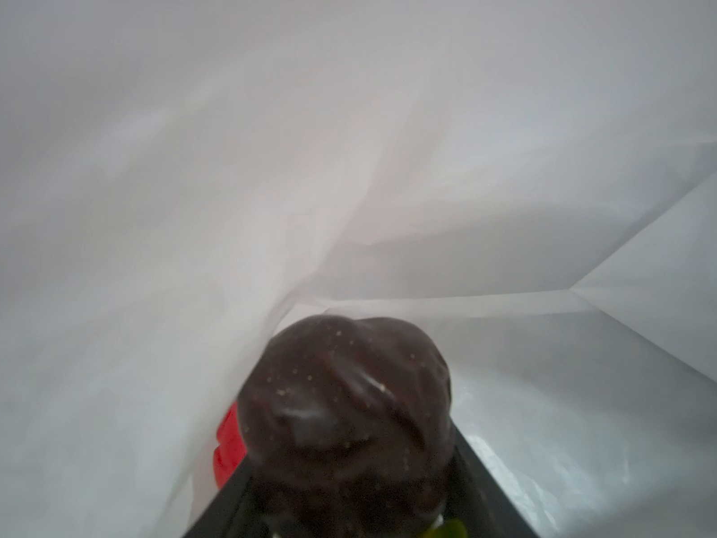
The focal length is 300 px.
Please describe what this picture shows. A shiny, lumpy dark brown or maroon object is held in front of the camera inside what looks like a white bag, with a bit of something red behind it and a bit of yellow-green below.
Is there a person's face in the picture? No, there is no face in the picture.
Please tell me whether the dark maroon fruit @ column 346, row 410 or pixel column 551, row 349 is farther from the camera. Answer in a sentence. Pixel column 551, row 349 is farther.
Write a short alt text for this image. A glossy dark object held inside a crinkled white bag.
How far away from the viewer does pixel column 706, row 328 sit? Answer in a sentence. It's about 15.2 cm away.
What distance is there between pixel column 580, row 259 and the dark maroon fruit @ column 346, row 410? Tell me briefly. Just about 18.5 cm.
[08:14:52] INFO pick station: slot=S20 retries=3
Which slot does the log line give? Slot S20
